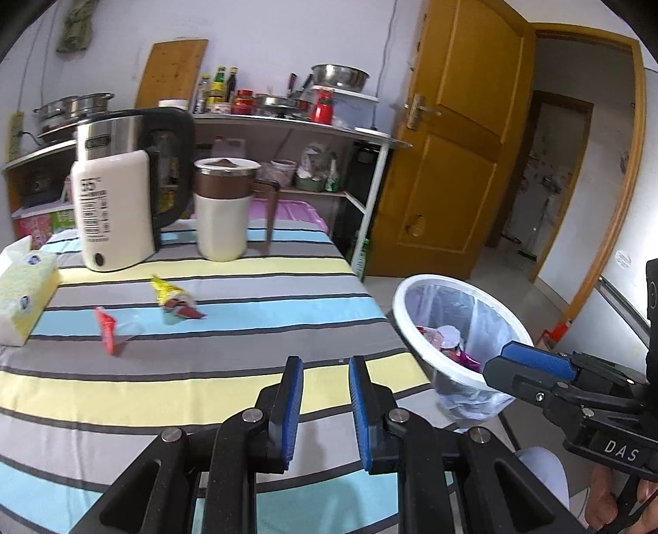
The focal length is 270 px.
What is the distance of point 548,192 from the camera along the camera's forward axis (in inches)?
103.48

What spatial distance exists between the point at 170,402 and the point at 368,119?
4.264ft

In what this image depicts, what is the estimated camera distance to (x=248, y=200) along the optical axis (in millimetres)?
343

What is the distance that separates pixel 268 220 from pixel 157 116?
0.220 m

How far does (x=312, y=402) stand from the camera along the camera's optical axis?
0.667 feet

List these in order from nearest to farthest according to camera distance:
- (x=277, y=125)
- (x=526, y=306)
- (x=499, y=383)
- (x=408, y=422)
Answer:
(x=408, y=422) < (x=499, y=383) < (x=277, y=125) < (x=526, y=306)

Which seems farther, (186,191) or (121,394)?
(186,191)

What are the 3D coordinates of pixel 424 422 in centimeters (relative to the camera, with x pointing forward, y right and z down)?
(6.9, 3.0, 4.8)

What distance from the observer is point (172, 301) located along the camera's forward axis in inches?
9.04

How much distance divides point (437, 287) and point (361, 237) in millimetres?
751

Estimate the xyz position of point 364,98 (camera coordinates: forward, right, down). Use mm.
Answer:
(1035, 159, -764)

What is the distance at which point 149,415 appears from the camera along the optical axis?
0.497 ft

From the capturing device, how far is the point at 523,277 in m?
2.187

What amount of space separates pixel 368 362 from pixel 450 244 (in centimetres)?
142.4

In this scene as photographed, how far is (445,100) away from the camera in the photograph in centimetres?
101.6

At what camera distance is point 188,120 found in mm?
277

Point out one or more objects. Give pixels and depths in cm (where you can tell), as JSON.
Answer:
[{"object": "striped tablecloth", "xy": [200, 381], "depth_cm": 19.4}, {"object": "white trash bin", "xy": [419, 294], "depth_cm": 43.6}, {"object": "cream kettle", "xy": [116, 215], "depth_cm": 26.8}, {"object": "tissue pack", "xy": [14, 298]}, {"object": "wooden door", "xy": [454, 141], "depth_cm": 114.4}]

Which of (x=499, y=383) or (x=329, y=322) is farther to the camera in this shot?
(x=329, y=322)
